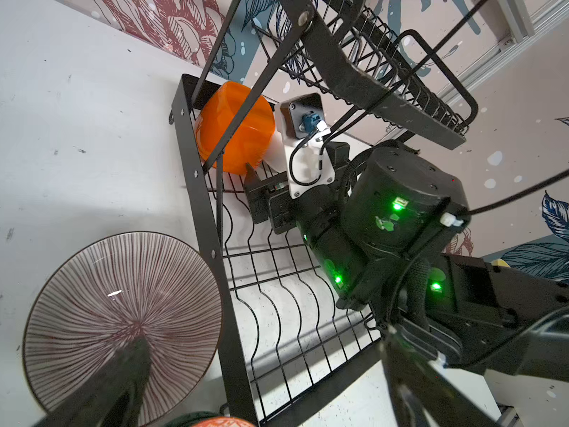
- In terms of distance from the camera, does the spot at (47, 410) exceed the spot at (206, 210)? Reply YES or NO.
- NO
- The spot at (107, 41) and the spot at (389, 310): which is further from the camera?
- the spot at (107, 41)
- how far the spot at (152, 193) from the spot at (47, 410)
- ~8.7 in
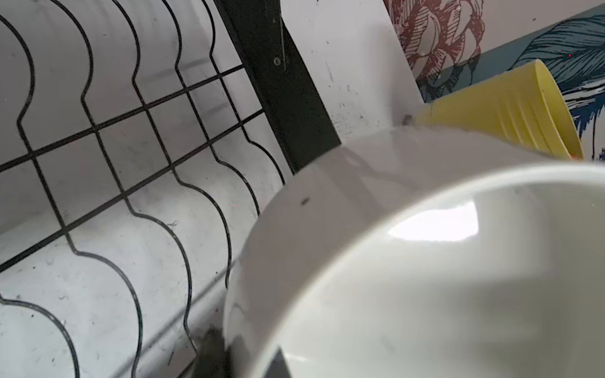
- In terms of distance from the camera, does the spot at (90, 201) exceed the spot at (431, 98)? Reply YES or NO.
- NO
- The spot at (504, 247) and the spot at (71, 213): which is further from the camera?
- the spot at (71, 213)
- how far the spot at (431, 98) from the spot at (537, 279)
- ~23.7 in
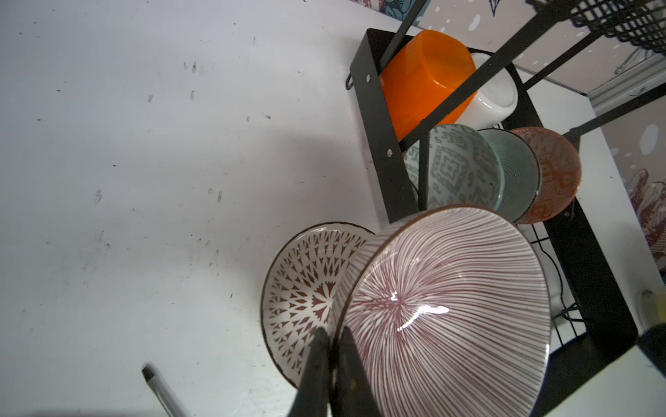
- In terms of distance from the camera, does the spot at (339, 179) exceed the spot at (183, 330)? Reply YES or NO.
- YES
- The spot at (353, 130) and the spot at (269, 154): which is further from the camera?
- the spot at (353, 130)
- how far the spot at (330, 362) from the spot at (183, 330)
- ~7.2 in
